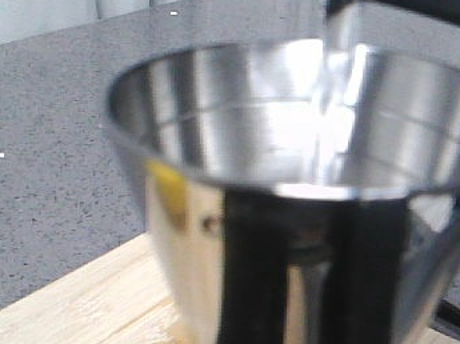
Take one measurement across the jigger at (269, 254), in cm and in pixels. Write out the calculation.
Real size ≈ 3.8 cm
Opposite edges: (129, 181), (417, 332)
Apparent size = √((417 - 129)² + (332 - 181)²) = 325 px
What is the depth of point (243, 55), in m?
0.109
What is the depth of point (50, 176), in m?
0.432
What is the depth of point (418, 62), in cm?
10.8
